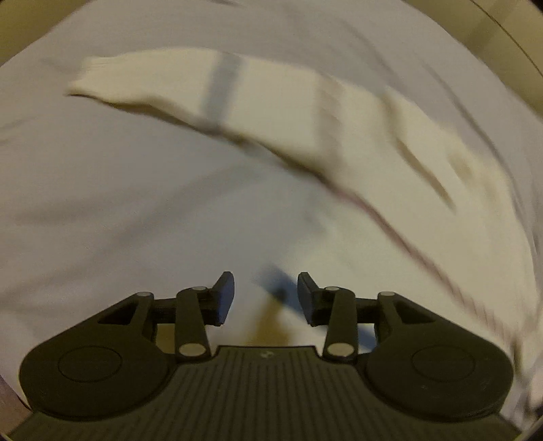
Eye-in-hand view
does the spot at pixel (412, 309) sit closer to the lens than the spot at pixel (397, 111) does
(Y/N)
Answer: Y
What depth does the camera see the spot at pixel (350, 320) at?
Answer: 77 millimeters
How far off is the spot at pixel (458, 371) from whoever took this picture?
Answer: 42 millimeters
